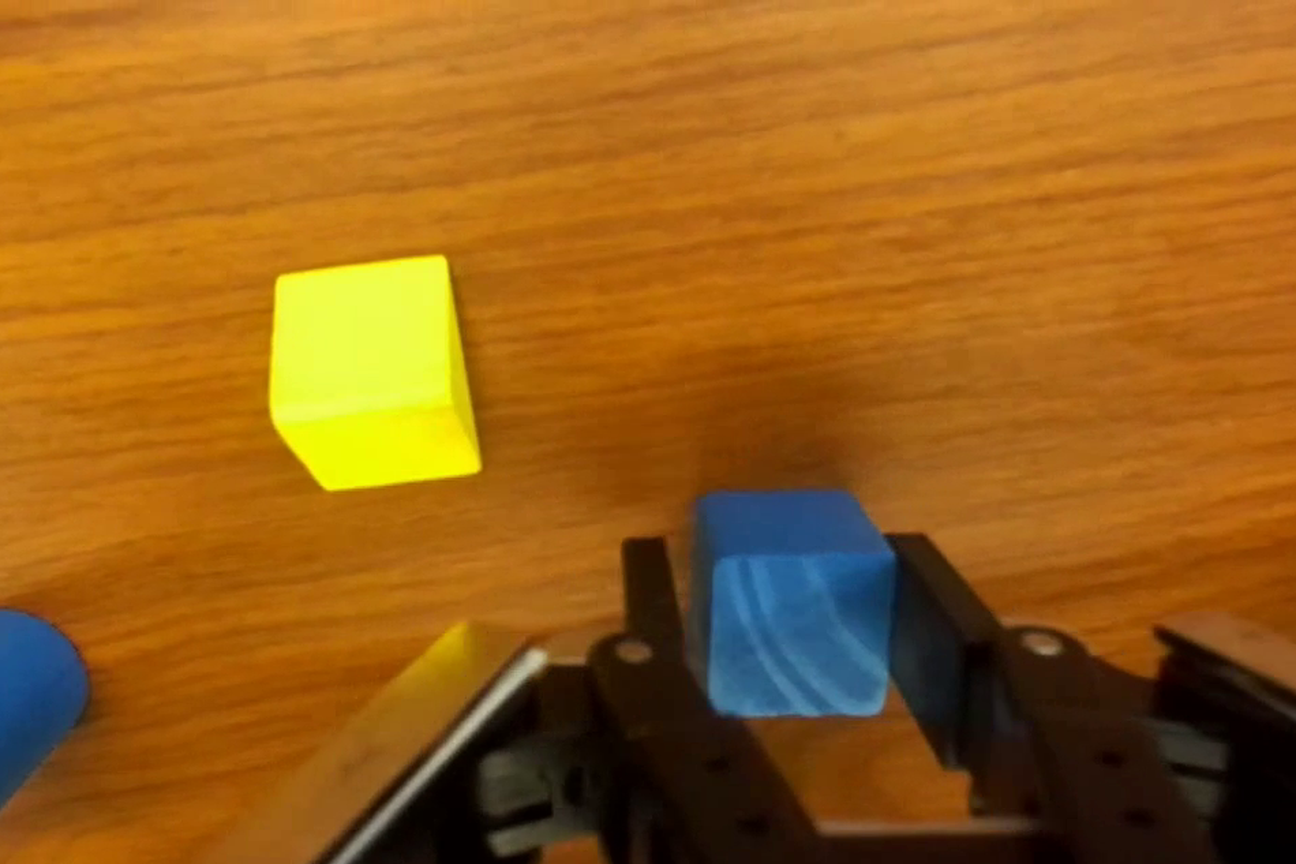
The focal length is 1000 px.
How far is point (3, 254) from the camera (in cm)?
16.9
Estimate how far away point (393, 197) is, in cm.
16.7
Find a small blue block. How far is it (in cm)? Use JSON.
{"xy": [791, 614], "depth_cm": 15.9}
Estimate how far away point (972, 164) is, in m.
0.17
